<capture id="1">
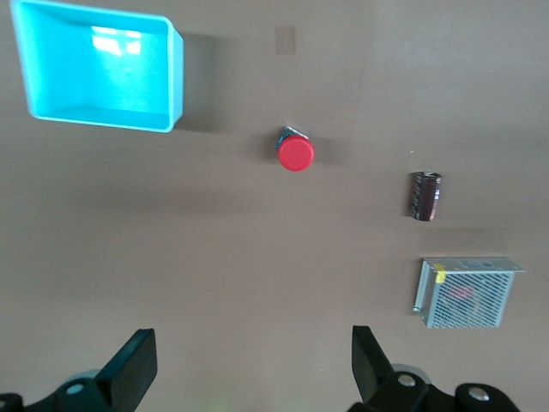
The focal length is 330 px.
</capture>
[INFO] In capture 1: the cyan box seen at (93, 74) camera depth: 40.1 cm
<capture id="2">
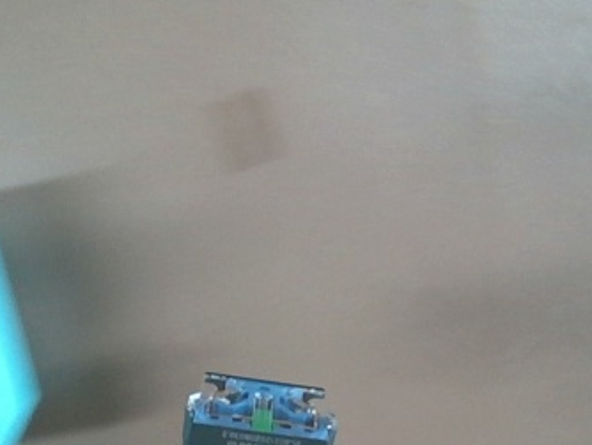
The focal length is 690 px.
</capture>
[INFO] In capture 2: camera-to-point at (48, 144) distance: 28.6 cm
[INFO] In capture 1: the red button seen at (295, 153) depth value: 36.9 cm
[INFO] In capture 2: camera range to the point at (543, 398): 31.5 cm
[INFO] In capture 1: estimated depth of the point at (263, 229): 48.2 cm
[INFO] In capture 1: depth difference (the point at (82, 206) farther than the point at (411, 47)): 7.0 cm
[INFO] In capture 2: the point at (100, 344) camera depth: 29.9 cm
